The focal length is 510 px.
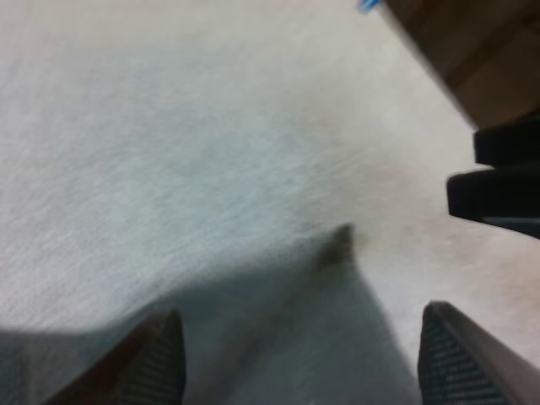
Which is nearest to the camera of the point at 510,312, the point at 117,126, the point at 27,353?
the point at 27,353

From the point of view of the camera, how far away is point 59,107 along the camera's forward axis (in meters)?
0.211

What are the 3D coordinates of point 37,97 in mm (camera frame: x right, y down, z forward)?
(-98, -46, 208)

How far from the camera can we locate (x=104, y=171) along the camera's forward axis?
8.21 inches

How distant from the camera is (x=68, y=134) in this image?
0.681ft

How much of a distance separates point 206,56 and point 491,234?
0.716ft

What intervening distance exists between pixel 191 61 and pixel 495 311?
0.226 m

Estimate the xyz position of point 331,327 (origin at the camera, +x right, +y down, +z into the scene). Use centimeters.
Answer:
(2.3, 5.3, 23.3)

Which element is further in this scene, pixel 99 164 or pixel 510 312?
pixel 510 312

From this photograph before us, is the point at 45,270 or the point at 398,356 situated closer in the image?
the point at 45,270

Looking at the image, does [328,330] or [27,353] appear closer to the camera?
[27,353]

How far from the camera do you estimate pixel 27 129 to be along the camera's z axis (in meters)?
0.199

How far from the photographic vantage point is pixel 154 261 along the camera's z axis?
0.202 m

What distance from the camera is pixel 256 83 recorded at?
0.944 ft

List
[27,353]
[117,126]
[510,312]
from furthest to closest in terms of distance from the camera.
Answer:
[510,312], [117,126], [27,353]

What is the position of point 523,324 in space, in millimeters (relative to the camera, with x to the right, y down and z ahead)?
(148, 69, 316)

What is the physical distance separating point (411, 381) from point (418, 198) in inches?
4.76

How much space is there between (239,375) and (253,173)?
0.100 metres

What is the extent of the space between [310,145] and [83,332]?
0.529ft

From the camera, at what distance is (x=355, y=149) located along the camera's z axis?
12.20 inches

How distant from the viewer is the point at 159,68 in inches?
9.93

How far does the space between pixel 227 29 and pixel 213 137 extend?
82mm

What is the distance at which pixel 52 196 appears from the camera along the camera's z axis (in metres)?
0.192
